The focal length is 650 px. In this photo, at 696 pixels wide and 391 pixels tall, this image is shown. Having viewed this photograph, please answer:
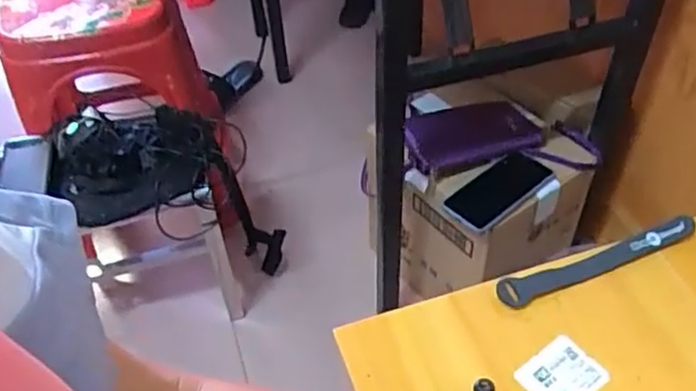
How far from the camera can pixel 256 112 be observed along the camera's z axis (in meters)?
1.614

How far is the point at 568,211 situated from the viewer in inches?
40.10

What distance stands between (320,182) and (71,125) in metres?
0.570

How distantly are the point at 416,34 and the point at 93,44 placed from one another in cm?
50.2

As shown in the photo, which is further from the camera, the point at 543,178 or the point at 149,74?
the point at 149,74

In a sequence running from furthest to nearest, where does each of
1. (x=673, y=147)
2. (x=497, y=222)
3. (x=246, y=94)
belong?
(x=246, y=94), (x=673, y=147), (x=497, y=222)

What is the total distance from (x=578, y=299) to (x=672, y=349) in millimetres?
81

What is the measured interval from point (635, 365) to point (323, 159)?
3.594ft

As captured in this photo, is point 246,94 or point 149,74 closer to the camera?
point 149,74

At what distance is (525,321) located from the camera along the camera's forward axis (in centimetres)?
53.0

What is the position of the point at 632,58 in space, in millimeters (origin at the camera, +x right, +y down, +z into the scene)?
(407, -195, 921)

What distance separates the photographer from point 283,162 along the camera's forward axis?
1.539 meters

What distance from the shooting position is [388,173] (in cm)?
128.6

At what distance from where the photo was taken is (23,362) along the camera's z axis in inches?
8.37

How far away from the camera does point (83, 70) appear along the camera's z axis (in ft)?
3.503

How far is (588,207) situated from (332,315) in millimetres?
606

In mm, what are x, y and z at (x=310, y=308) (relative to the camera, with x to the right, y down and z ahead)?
(-83, 253, 1448)

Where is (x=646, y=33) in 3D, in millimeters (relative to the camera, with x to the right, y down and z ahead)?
(406, -220, 876)

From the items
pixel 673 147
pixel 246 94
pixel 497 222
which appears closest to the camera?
pixel 497 222

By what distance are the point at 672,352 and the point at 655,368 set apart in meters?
0.022

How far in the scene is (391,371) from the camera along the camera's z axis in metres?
0.492

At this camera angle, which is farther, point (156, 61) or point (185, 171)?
point (156, 61)

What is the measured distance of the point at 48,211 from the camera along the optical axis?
1.013 feet
